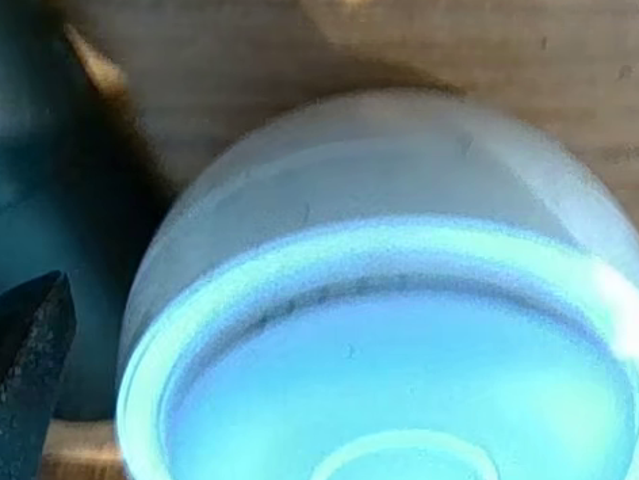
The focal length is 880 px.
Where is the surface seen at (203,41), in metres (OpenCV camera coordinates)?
(-0.018, -0.030, 0.141)

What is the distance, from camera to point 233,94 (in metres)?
0.146

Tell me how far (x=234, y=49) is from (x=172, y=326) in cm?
5.6

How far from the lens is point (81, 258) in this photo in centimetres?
14.4

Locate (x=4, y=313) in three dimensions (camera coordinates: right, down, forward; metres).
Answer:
(-0.038, 0.009, 0.107)

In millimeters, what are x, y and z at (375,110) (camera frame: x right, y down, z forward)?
(8, -17, 120)

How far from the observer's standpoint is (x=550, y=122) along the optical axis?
148 millimetres

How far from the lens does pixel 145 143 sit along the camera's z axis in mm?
152

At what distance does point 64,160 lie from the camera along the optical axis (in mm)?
137

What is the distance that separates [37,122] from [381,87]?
0.053m

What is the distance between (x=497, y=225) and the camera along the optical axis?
0.315 feet

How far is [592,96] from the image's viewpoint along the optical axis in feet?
0.478

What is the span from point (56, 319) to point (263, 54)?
0.178 ft

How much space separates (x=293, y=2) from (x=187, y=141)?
0.030 metres

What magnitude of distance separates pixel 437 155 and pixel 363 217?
16 mm

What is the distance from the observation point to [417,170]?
104mm

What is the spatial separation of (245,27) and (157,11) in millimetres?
13

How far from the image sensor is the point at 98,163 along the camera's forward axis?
0.142m
